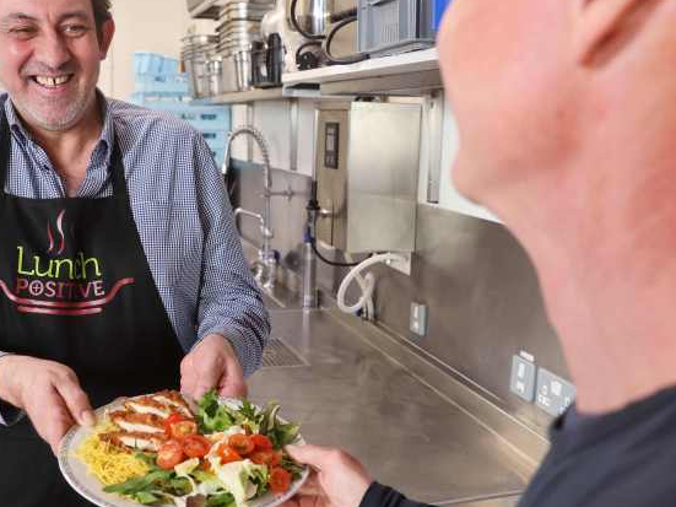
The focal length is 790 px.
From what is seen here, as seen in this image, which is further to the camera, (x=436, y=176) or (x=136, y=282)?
(x=436, y=176)

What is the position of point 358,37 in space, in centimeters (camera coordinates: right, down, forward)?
(5, -54, 200)

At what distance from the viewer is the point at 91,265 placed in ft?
5.10

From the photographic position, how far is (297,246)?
3.64 m

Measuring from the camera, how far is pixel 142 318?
1575 mm

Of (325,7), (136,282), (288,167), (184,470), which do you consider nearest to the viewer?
(184,470)

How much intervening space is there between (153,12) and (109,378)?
485 cm

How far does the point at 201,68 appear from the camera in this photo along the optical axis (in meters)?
4.10

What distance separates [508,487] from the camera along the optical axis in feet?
5.84

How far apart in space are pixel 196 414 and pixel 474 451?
86cm

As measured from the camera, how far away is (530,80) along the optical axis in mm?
434

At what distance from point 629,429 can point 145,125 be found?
1438 millimetres

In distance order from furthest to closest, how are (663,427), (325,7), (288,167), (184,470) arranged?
(288,167), (325,7), (184,470), (663,427)

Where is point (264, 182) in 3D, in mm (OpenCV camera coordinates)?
(-370, -355, 3918)

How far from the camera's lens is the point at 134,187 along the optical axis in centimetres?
162

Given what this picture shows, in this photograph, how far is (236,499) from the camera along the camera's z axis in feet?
3.66

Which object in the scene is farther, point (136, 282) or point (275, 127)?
point (275, 127)

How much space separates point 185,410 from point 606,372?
1.04 meters

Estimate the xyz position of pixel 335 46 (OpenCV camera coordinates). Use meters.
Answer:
(-0.01, -0.62, 2.38)

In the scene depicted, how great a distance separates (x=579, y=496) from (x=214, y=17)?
412cm

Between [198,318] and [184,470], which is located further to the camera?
[198,318]

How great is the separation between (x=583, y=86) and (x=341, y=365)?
7.23 feet

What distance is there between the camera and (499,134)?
46 cm
